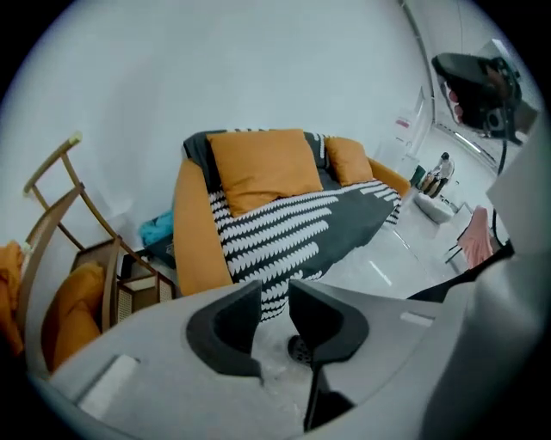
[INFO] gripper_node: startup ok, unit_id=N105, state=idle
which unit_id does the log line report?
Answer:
N105
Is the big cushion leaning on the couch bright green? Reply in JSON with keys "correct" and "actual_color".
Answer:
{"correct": false, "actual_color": "orange"}
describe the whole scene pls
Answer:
A fisheye view shows an orange sofa with orange cushions and a black and white patterned throw, set against a white wall. Wooden-framed furniture lies to the left, and a person is visible in the background on the right. Dark gripper fingers are in the foreground.
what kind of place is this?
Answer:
An indoor room with white walls
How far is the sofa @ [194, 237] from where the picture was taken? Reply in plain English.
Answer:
The sofa @ [194, 237] appears at a camera distance of 27.3 centimetres.
